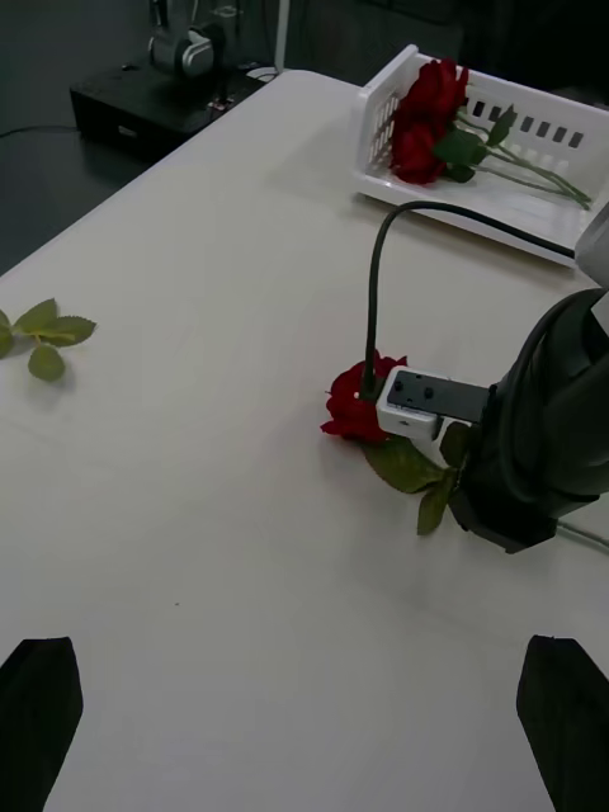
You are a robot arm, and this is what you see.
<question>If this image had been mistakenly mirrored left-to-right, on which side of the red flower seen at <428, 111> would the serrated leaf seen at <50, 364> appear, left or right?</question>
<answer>Right.</answer>
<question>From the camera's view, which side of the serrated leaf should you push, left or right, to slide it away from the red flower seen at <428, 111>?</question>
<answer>Right.</answer>
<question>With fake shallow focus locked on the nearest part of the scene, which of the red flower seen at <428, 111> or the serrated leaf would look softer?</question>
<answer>The red flower.</answer>
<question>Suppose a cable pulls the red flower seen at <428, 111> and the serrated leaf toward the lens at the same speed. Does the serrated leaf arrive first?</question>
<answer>Yes.</answer>
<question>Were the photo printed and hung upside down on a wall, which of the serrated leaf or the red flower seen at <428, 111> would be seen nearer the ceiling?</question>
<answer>The serrated leaf.</answer>
